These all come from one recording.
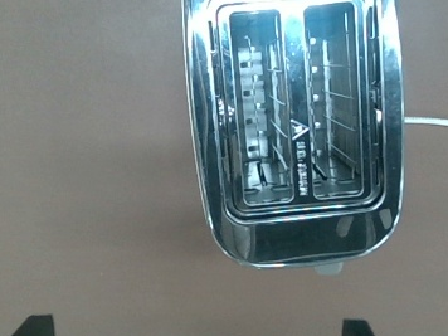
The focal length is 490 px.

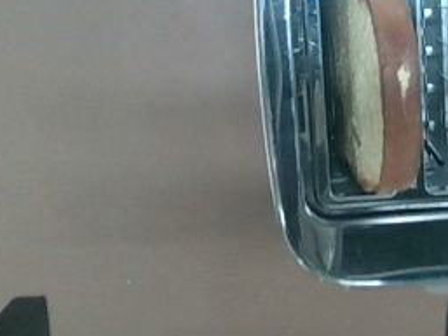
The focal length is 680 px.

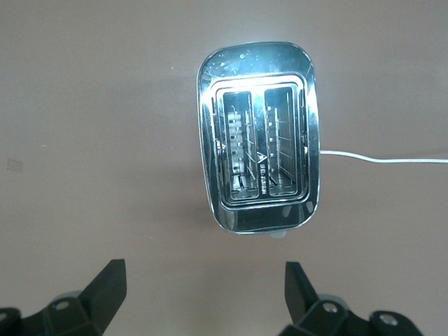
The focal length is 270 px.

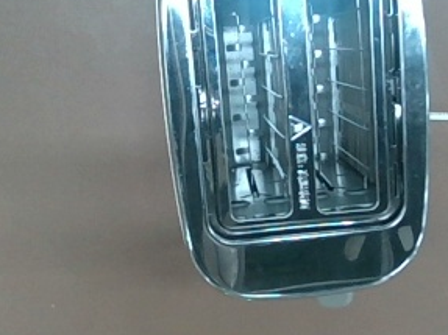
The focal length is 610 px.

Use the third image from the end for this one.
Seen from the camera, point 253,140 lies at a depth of 55.0cm.
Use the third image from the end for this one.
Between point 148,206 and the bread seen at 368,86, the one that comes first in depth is the bread seen at 368,86.
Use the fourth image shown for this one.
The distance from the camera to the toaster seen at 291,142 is 35.6cm.
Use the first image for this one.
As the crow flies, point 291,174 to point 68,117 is 28.4cm.
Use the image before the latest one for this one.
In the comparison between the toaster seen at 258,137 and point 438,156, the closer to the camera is the toaster seen at 258,137.
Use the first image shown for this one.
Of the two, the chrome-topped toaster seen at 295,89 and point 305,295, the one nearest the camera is the chrome-topped toaster seen at 295,89.
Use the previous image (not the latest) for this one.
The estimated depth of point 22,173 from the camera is 53.4cm.
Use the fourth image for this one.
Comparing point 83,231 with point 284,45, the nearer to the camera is point 284,45.
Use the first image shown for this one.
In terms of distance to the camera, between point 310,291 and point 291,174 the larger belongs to point 310,291.
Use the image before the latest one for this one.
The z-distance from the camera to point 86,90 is 50.9cm.
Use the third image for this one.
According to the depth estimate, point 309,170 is 35.9cm from the camera.
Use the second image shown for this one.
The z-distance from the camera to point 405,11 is 29.6cm.
